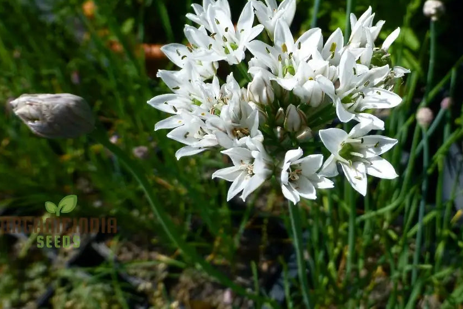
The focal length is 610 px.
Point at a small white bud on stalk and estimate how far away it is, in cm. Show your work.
Position in the image: (55, 114)
Edges: (11, 105), (94, 122)
Apparent size = √((94 − 11)² + (122 − 105)²) = 85 px
Actual size ≈ 1.6 cm
Depth = focal length × actual size ÷ apparent size = 610 × 1.6 ÷ 85 = 11.5 cm
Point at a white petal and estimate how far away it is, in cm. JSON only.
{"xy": [378, 99], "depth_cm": 11.6}
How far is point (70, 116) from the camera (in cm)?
11.6
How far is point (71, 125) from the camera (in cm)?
11.7
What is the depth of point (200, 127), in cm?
11.7
